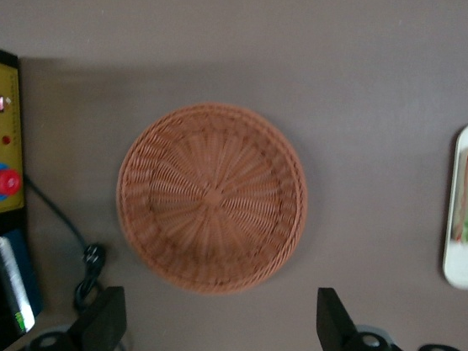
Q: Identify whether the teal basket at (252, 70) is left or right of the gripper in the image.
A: No teal basket in view, so I can't say.
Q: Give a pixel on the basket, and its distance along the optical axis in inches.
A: (212, 197), 21.1 inches
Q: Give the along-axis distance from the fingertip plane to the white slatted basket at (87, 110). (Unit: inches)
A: There isn't a white slatted basket in this view.
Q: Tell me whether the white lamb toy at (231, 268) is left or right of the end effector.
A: I'd need a view that shows the white lamb toy, and this one doesn't.
